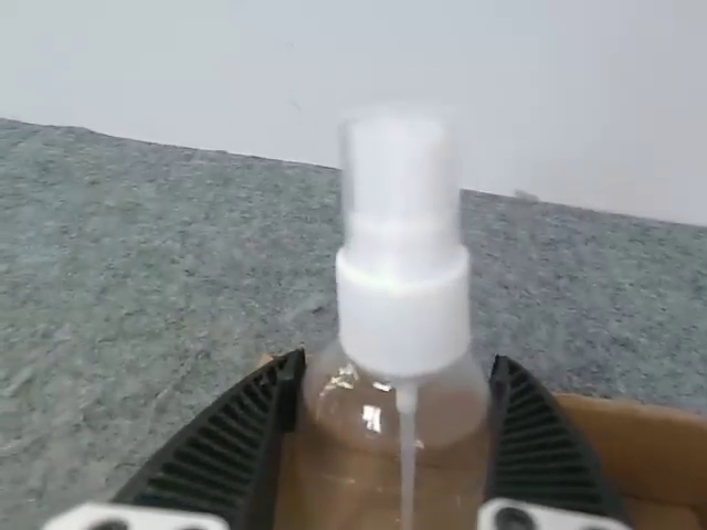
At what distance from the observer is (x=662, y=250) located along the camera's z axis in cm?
27.3

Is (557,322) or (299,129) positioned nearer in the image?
(557,322)

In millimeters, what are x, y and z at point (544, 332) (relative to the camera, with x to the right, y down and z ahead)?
(83, 31, 231)

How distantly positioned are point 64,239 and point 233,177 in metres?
0.101

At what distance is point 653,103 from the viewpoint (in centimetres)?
24.7

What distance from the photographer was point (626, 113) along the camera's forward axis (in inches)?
9.99

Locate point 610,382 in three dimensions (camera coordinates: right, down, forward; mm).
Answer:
(105, 50, 213)

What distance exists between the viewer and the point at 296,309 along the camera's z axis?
238 millimetres

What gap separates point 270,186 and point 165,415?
0.158m

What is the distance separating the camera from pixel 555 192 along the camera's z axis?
295 millimetres

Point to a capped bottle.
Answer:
(376,414)

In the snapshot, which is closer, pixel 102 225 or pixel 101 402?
pixel 101 402

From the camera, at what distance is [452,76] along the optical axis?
0.868ft

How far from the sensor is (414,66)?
26.6 cm

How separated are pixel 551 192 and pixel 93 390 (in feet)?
0.846

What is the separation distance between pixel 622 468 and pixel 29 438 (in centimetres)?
21.4

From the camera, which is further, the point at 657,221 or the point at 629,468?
the point at 657,221

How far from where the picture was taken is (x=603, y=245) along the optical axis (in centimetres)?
27.5
